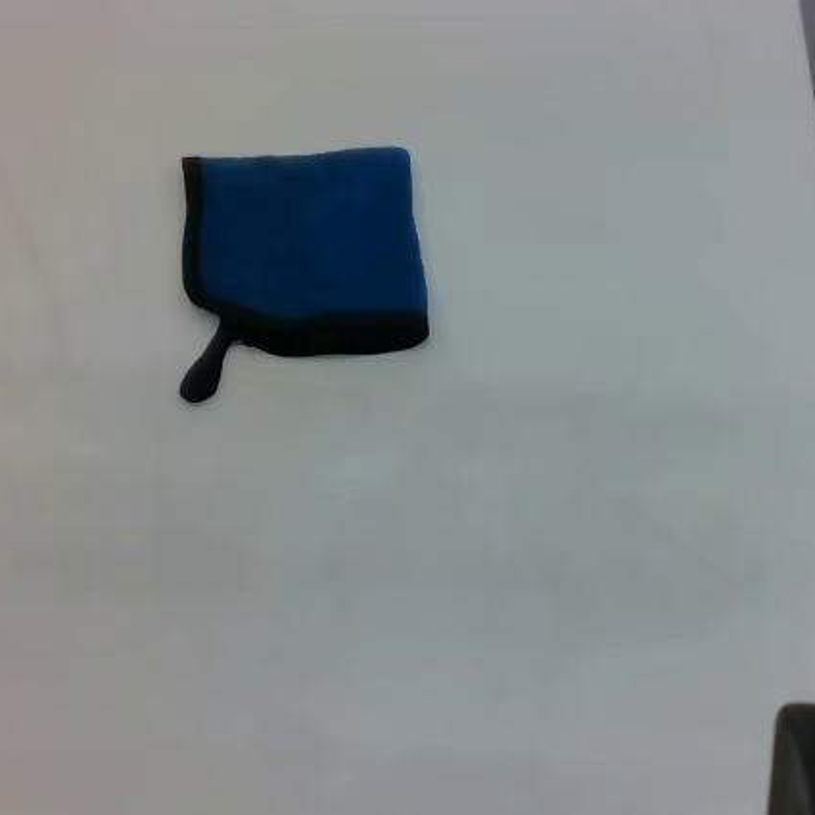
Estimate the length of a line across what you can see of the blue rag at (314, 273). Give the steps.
Physical size ≈ 11.3 cm
Opposite edges: (184, 280), (422, 268)
Apparent size = √((422 − 184)² + (280 − 268)²) = 238 px
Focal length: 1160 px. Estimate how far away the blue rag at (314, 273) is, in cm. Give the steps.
Distance = focal length × physical size / apparent size = 1160 × 11.3 / 238 = 55.1 cm
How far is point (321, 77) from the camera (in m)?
0.630
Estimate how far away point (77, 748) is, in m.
0.454
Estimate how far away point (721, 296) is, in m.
0.576
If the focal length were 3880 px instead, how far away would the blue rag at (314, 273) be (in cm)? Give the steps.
Distance = focal length × physical size / apparent size = 3880 × 11.3 / 238 = 184.2 cm
